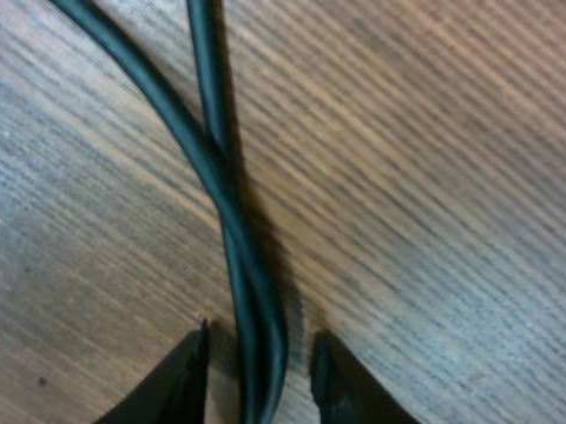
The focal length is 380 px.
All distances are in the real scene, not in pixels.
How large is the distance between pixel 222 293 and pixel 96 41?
0.06 metres

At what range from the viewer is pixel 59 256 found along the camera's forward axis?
92 mm

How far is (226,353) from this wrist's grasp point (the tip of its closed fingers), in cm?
1.1

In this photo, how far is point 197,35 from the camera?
2.99 inches

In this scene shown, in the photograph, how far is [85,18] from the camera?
0.07 m

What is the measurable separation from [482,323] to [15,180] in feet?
0.38

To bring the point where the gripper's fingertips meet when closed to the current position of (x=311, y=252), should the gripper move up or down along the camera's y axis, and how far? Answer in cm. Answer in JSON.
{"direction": "up", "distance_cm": 2.5}

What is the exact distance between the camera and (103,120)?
0.08 meters

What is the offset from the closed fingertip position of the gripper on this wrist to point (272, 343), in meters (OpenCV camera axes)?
(0.002, -0.003, -0.004)

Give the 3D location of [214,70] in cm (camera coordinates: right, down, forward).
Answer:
(-1.4, -2.9, 7.8)

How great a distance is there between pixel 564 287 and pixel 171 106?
98 millimetres

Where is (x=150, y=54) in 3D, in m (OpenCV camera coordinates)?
(-0.028, -0.033, 0.079)

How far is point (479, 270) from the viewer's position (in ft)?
0.30

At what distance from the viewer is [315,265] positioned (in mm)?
91

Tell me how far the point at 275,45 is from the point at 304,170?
2.7cm

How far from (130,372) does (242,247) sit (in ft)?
0.17

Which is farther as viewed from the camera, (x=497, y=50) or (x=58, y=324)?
(x=58, y=324)

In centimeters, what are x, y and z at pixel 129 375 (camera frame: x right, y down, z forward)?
(-4.2, 4.4, 10.1)

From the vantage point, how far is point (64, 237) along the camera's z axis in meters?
0.09

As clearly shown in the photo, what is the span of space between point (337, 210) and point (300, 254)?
0.045 ft

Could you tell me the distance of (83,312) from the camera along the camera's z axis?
0.10 metres

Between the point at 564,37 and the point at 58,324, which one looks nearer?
the point at 564,37

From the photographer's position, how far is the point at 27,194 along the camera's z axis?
8.8 cm

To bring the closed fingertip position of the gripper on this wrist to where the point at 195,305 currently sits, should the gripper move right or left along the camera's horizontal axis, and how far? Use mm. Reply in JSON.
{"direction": "left", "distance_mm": 17}
